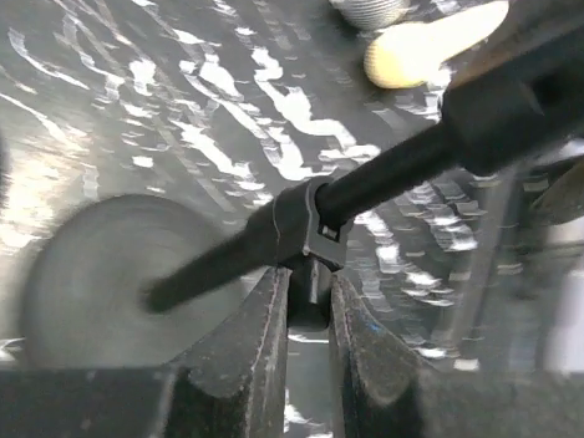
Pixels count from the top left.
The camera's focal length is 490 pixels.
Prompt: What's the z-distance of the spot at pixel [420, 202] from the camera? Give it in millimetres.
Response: That's 398 millimetres.

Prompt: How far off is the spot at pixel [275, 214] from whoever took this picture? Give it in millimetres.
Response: Maybe 156 millimetres.

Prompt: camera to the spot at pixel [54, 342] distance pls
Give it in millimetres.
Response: I'd say 233 millimetres.

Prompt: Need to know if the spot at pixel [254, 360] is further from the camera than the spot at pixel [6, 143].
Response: No

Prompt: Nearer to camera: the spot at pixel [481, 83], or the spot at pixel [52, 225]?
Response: The spot at pixel [481, 83].

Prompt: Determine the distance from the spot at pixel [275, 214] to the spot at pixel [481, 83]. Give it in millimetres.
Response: Around 78 millimetres, point to point.

